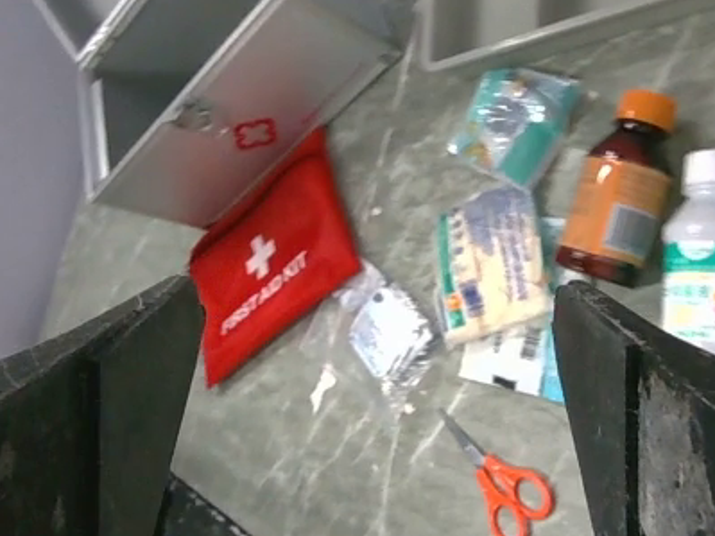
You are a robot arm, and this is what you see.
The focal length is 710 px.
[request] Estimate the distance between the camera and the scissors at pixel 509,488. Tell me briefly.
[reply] 0.399 meters or so.
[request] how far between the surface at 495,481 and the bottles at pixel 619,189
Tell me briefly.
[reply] It's about 0.181 meters.
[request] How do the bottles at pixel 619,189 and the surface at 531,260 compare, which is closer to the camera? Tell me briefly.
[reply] The bottles at pixel 619,189, by the look of it.
